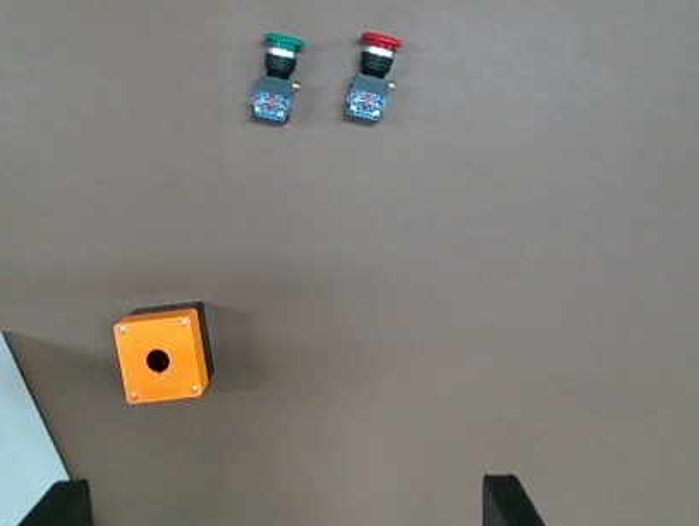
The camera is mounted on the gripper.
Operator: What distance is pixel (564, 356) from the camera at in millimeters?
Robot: 680
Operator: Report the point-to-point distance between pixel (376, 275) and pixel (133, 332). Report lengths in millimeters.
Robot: 239
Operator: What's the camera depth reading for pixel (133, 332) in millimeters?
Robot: 611
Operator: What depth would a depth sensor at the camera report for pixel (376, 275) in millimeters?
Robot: 665
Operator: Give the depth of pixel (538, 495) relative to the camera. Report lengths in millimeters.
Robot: 707
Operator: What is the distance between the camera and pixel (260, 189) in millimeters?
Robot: 650
